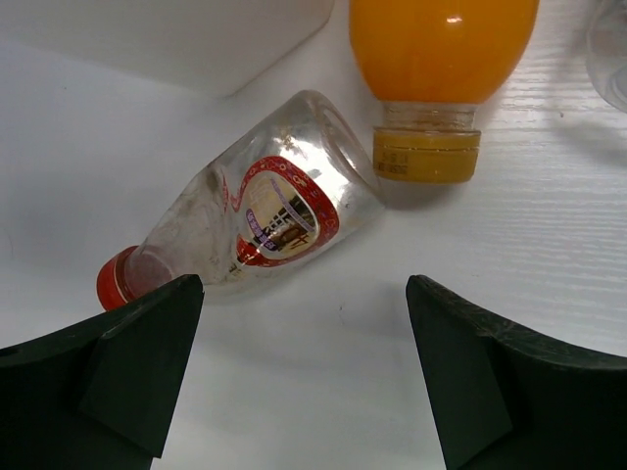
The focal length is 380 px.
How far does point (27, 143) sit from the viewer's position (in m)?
0.261

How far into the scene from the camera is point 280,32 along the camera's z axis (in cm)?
16.9

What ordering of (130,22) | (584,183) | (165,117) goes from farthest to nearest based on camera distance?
(165,117), (584,183), (130,22)

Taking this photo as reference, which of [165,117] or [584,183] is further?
[165,117]

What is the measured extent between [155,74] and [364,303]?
0.458 ft

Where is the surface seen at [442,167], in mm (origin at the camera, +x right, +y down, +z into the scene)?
(45, -26, 135)

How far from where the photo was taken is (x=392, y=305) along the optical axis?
18.0 centimetres

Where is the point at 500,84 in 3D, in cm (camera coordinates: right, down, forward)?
(6.3, -5.4, 13.1)

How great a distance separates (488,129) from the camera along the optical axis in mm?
162

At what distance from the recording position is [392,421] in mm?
182

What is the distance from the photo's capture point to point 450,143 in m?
0.132

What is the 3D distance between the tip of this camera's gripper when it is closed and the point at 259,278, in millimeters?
22

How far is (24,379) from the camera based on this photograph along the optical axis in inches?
2.46

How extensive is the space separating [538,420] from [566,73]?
145 mm

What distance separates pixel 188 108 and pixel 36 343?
0.163 metres

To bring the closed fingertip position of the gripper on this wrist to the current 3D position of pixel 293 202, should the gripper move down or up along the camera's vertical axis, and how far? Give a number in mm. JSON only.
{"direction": "up", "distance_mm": 30}

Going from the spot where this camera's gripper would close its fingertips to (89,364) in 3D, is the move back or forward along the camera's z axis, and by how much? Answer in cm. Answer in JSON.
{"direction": "back", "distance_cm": 7.0}

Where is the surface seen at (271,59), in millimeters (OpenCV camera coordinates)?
(-22, -89, 187)

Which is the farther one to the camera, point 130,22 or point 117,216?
point 117,216

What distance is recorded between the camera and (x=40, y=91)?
254mm

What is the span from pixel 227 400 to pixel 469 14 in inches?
8.27

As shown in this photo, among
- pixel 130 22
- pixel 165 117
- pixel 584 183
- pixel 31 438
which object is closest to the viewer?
pixel 31 438

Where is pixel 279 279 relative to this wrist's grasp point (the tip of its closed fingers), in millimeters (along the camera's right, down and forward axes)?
(-13, 4, 50)

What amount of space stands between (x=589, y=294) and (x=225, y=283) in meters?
0.146

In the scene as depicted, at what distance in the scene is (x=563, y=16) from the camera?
15.0cm

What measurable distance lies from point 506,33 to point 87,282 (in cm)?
26.1

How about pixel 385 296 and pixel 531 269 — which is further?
pixel 385 296
